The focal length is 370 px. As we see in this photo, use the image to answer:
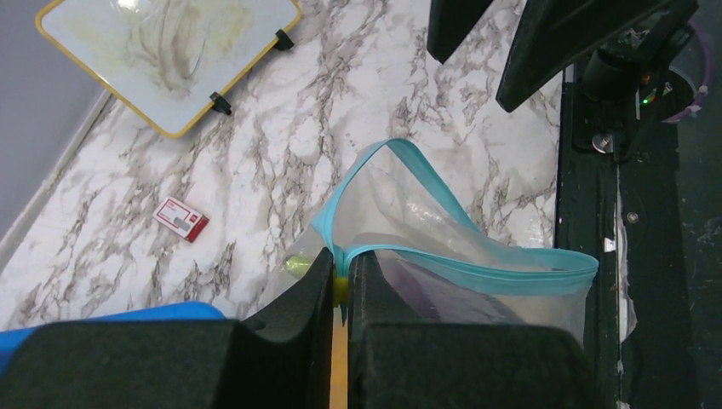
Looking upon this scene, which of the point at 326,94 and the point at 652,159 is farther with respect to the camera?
the point at 326,94

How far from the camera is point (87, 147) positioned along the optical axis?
1.923 ft

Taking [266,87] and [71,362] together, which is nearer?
[71,362]

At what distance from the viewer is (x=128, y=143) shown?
57.5cm

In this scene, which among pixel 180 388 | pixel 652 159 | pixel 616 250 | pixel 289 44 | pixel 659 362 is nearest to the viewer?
pixel 180 388

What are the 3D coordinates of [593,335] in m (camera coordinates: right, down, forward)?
(0.230, 0.126, 0.367)

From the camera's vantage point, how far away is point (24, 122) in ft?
1.79

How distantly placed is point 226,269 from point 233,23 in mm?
370

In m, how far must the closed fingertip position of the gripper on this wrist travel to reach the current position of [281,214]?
0.34

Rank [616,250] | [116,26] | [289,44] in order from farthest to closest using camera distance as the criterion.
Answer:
[289,44]
[116,26]
[616,250]

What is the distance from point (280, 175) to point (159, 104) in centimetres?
20.3

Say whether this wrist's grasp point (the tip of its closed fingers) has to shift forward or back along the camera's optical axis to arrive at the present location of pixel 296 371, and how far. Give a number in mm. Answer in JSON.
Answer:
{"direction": "back", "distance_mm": 97}

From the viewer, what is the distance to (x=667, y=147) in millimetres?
433

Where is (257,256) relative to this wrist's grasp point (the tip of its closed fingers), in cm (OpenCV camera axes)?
(-12.5, 4.1, 30.9)

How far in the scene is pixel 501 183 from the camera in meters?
0.45

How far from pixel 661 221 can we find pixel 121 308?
64.2 centimetres

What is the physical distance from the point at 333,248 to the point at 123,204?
0.51 m

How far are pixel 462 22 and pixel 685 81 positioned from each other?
44.9cm

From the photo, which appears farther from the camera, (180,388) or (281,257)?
(281,257)

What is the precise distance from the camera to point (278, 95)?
56.8cm

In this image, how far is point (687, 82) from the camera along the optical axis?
1.535 feet

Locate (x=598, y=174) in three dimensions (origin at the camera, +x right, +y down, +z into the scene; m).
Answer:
(0.278, -0.041, 0.435)

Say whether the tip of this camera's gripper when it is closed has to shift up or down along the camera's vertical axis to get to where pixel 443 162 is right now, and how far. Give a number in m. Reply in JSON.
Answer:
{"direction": "up", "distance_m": 0.079}

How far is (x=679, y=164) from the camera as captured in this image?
1.387 feet

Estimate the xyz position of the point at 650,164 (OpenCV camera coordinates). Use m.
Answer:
(0.335, -0.052, 0.427)

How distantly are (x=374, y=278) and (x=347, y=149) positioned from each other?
0.41m

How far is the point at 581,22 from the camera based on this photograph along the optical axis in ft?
0.50
